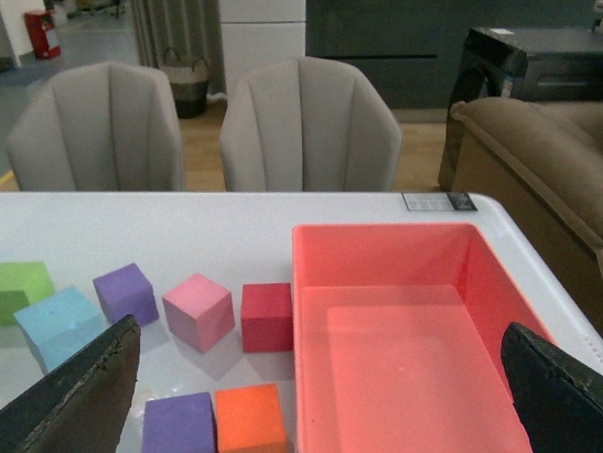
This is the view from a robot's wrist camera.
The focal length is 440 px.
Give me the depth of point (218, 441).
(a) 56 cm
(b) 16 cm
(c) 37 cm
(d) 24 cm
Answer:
c
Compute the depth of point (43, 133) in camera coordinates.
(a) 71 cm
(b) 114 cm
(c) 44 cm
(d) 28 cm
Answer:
b
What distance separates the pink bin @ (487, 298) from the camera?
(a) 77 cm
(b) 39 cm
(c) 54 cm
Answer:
c
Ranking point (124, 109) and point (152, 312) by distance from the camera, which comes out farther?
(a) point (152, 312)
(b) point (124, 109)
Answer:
b
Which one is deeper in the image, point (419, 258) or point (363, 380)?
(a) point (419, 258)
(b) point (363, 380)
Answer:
a
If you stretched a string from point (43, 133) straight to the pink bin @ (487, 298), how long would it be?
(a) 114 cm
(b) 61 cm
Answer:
a
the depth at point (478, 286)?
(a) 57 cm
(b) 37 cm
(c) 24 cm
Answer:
a
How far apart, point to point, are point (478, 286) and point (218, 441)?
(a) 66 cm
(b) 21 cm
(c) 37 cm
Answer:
c
